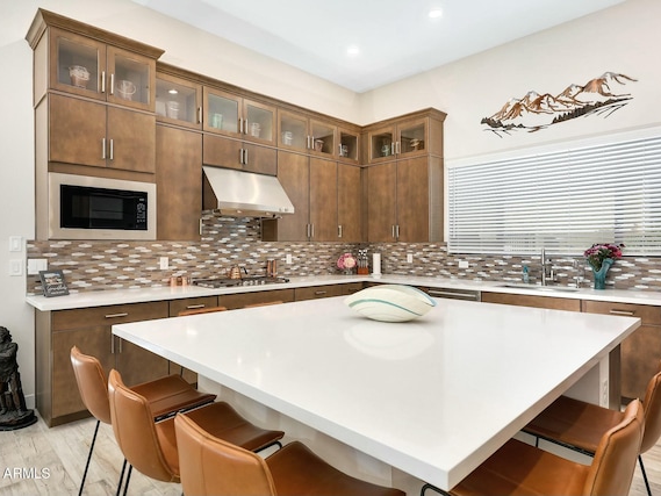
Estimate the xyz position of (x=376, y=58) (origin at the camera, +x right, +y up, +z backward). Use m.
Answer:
(0.52, 2.11, -4.79)

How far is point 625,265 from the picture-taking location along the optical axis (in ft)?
11.9

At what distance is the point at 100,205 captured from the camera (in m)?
3.23

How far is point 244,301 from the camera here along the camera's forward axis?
12.3 feet

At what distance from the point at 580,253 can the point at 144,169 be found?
388 cm

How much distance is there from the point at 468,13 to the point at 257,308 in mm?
3256

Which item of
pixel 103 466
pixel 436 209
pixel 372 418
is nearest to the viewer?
pixel 372 418

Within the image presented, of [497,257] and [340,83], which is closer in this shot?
[497,257]

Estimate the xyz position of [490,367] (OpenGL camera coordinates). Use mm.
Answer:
(485, -362, -1292)

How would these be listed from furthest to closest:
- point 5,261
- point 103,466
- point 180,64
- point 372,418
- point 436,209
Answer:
point 436,209 → point 180,64 → point 5,261 → point 103,466 → point 372,418

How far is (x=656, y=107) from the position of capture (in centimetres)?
352

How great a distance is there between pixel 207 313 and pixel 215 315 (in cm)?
31

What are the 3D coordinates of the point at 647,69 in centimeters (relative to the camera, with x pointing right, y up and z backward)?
(266, 150, -356)

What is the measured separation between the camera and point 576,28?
3946mm

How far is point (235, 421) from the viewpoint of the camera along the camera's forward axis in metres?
1.64

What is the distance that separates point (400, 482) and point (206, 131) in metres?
3.51

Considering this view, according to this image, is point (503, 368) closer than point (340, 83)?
Yes

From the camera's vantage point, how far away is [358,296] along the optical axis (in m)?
2.14

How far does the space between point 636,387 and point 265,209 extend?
11.0ft

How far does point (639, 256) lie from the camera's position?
11.7ft

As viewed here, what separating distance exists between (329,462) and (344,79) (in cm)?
488

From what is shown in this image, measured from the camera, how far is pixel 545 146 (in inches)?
164

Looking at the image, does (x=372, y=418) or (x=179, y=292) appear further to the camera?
(x=179, y=292)
